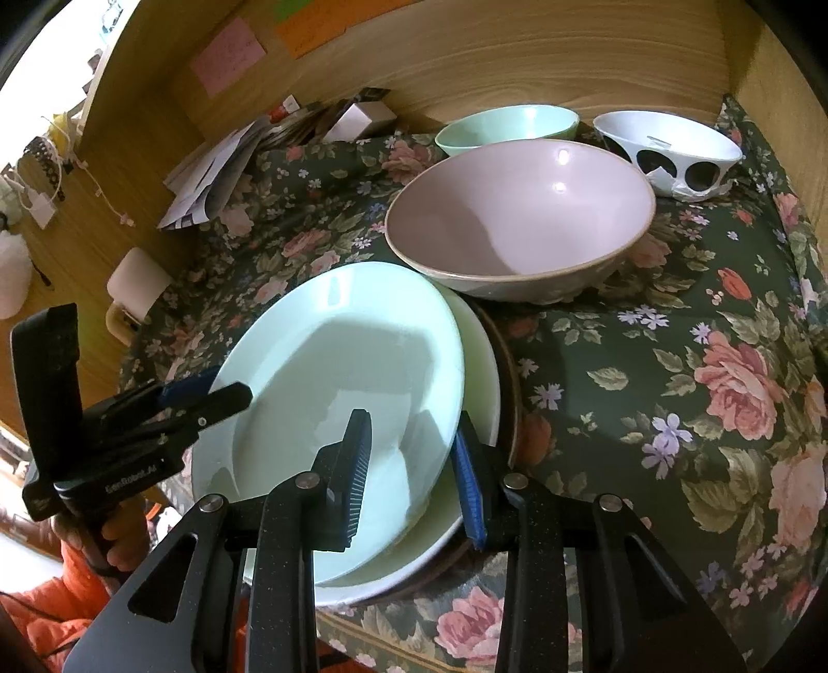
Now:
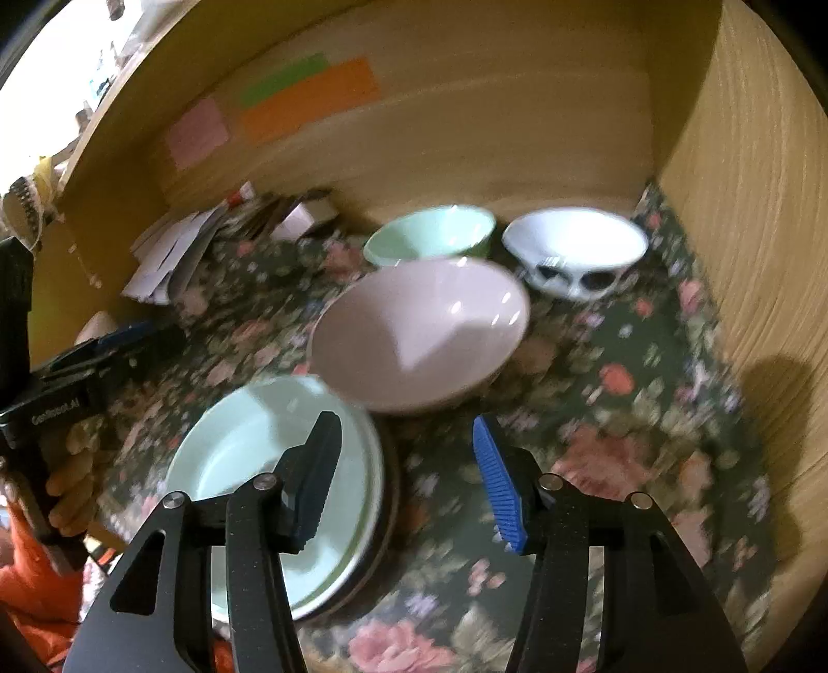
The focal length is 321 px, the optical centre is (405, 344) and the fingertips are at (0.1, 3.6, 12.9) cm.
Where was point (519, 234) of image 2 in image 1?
[611, 125]
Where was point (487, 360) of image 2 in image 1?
[605, 244]
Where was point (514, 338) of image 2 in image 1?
[639, 220]
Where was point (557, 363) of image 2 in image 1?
[671, 260]
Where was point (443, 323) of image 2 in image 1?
[544, 207]
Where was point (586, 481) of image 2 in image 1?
[730, 393]
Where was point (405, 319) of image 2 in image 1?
[497, 202]
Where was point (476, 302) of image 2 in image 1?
[582, 183]
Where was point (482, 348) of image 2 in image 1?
[597, 231]
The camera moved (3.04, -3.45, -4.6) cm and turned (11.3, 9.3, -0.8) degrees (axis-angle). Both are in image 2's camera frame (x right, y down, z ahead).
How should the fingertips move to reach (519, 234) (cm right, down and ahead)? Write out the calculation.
In image 1: (611, 125)
Lens distortion: too large to triangulate
Depth ≈ 30.5 cm
Right of the camera ≈ 11.9 cm
Down from the camera ≈ -11.4 cm
Offset = (right, down, depth) - fingertips = (11.9, -11.4, 30.5) - (0.1, 3.6, 12.9) = (11.8, -15.0, 17.6) cm
Would closing now pinch that exact spot? no
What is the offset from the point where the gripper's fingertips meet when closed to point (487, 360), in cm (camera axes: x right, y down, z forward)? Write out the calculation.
In image 1: (605, 244)
Lens distortion: too large to triangulate
Depth ≈ 22.5 cm
Right of the camera ≈ 5.9 cm
Down from the camera ≈ 1.2 cm
Offset = (right, down, depth) - fingertips = (5.9, 1.2, 22.5) - (0.1, 3.6, 12.9) = (5.8, -2.4, 9.6) cm
Would closing now pinch that exact spot? no
